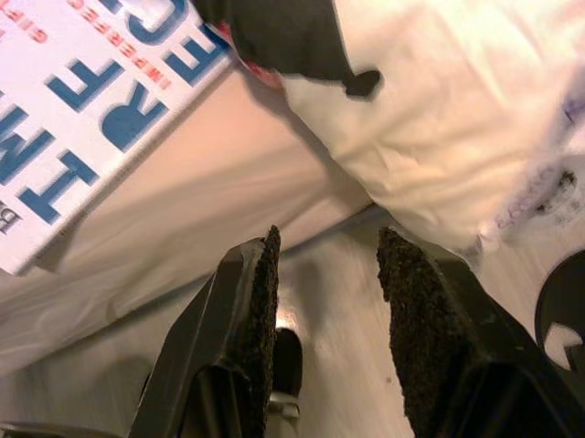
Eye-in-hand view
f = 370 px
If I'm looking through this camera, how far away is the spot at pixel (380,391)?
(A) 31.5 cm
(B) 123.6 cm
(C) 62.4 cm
(C) 62.4 cm
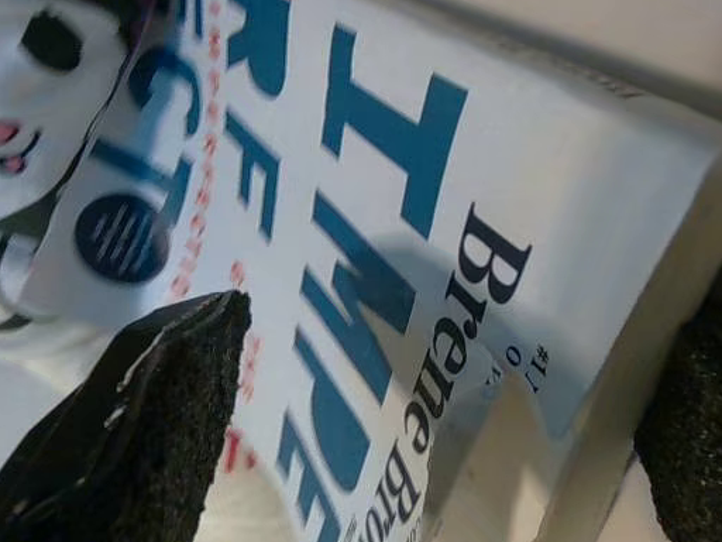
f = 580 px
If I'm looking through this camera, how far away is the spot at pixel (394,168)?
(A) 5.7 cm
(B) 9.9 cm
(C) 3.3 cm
(B) 9.9 cm
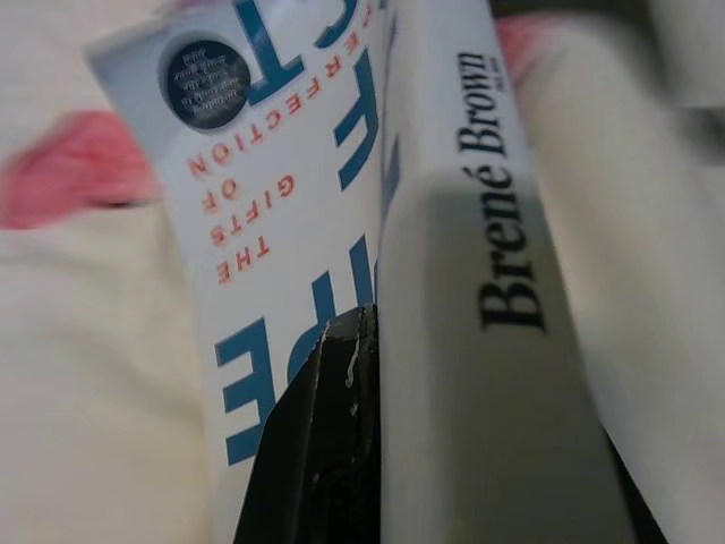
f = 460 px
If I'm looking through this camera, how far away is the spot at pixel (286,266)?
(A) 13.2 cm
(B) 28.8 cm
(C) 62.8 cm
(A) 13.2 cm
